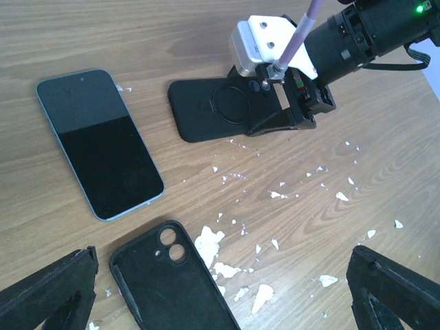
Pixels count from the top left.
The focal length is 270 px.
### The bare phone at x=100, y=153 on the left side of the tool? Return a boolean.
true

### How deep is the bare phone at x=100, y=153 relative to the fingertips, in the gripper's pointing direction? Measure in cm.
16.6cm in the pointing direction.

